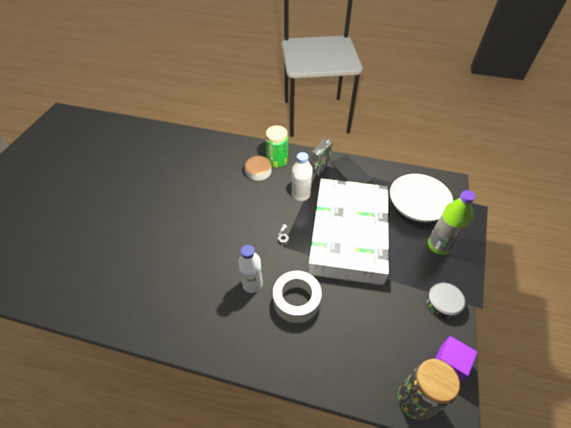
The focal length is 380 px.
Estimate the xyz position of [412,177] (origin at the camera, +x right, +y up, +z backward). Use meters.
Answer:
(0.394, 0.114, -1.159)

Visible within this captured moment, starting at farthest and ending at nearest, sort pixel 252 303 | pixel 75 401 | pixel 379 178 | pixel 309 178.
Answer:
pixel 75 401 > pixel 379 178 > pixel 309 178 > pixel 252 303

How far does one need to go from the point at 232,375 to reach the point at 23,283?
23.97 inches

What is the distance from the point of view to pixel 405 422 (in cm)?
77.5

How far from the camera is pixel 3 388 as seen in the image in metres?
1.518

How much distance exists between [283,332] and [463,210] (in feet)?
1.713

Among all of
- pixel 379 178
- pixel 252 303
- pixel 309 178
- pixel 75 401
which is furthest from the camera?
pixel 75 401

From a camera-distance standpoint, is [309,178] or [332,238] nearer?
[332,238]

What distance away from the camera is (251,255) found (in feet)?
2.783

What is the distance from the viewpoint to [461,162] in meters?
2.326

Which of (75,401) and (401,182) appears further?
(75,401)

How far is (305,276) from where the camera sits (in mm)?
934

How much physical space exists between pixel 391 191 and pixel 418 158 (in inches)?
54.03

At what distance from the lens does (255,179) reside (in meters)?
1.197

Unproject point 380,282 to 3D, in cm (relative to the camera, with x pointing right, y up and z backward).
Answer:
(24.4, -17.5, -96.1)

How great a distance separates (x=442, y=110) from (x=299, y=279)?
2.227 m

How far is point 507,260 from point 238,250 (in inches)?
59.68

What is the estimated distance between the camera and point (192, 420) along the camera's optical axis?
1.444 meters

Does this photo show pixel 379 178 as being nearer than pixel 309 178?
No

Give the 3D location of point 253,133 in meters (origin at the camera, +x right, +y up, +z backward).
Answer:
(-0.212, 0.537, -2.507)

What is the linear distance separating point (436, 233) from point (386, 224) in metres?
0.130

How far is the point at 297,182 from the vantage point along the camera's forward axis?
3.585ft

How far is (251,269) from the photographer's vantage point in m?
0.873
